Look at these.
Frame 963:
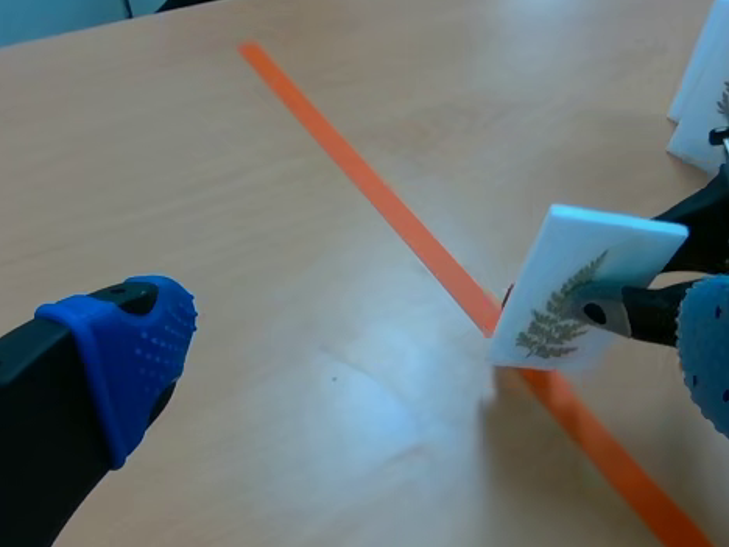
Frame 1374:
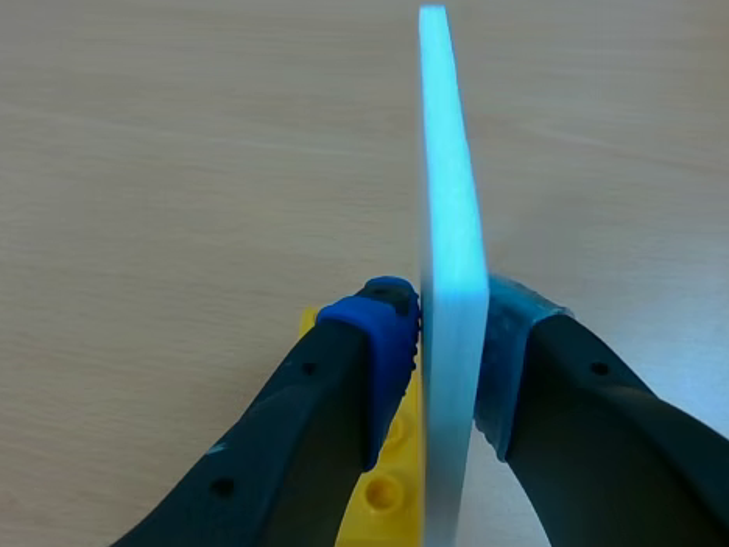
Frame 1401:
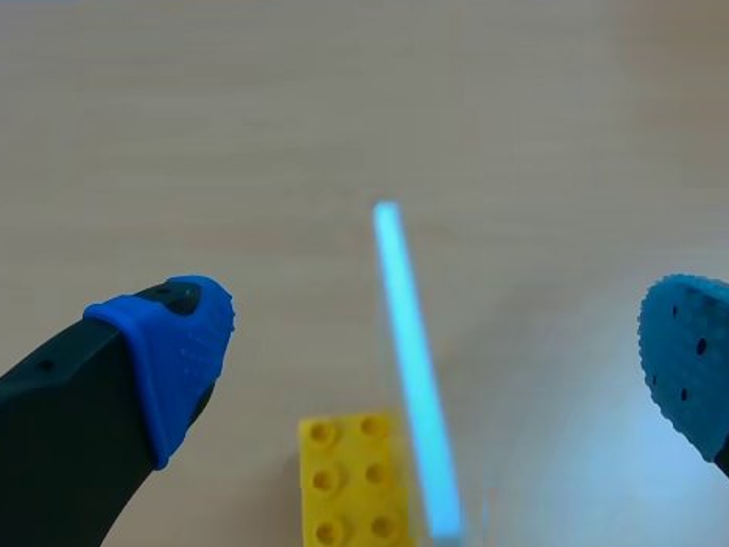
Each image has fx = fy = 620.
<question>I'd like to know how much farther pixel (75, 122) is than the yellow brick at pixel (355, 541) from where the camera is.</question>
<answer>8.0 inches.</answer>
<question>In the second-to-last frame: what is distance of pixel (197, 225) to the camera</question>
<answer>8.2 inches.</answer>
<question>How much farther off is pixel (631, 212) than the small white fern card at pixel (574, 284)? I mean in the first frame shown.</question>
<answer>6.0 inches.</answer>
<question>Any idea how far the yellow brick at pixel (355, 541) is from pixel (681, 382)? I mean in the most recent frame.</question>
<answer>3.6 inches.</answer>
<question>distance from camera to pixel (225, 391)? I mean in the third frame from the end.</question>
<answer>12.8 inches.</answer>
